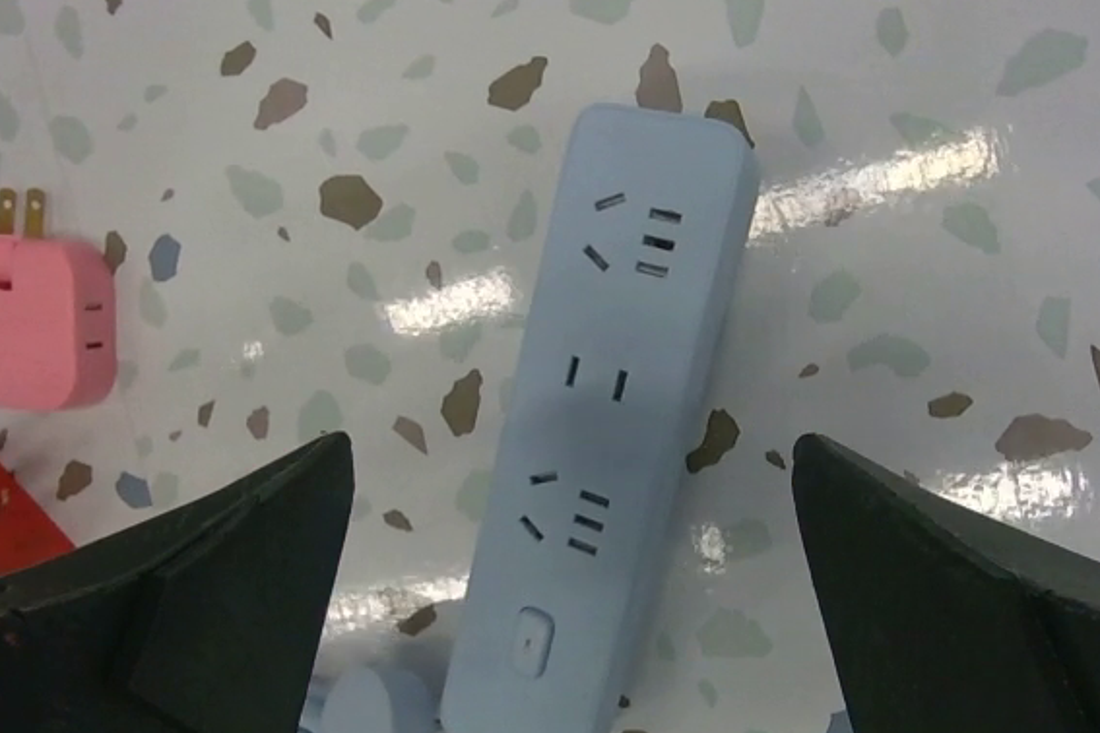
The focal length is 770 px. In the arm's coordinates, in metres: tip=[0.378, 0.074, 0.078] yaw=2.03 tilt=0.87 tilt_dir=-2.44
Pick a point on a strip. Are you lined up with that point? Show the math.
Strip: at (612, 412)
Where the gripper would land, going straight down: (613, 431)
Error right in the image ≈ 0.000 m
Error up in the image ≈ 0.004 m
Image right, in the arm's axes = (cos(yaw), sin(yaw)) = (cos(2.03), sin(2.03)) = (-0.443, 0.896)
Image up, in the arm's axes = (-sin(yaw), cos(yaw)) = (-0.896, -0.443)
Move = error right × image right + error up × image up = 0.000 × (-0.443, 0.896) + 0.004 × (-0.896, -0.443) = (-0.004, -0.002) m
Goal = tip + move = (0.378, 0.074) + (-0.004, -0.002) = (0.374, 0.072) m
Distance to move = √((-0.004)² + (-0.002)²) = 0.004 m
Lined up (within 0.02 m)? 0.004 < 0.02, so yes
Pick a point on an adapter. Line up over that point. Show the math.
Adapter: at (30, 322)
Where the gripper would land, going straight down: (613, 431)
Error right in the image ≈ -0.198 m
Error up in the image ≈ 0.026 m
Image right, in the arm's axes = (cos(yaw), sin(yaw)) = (cos(2.03), sin(2.03)) = (-0.443, 0.896)
Image up, in the arm's axes = (-sin(yaw), cos(yaw)) = (-0.896, -0.443)
Move = error right × image right + error up × image up = -0.198 × (-0.443, 0.896) + 0.026 × (-0.896, -0.443) = (0.064, -0.189) m
Goal = tip + move = (0.378, 0.074) + (0.064, -0.189) = (0.442, -0.115) m
Distance to move = √(0.064² + (-0.189)²) = 0.200 m
Lined up before the move (within 0.02 m)? 0.200 ≥ 0.02, so no
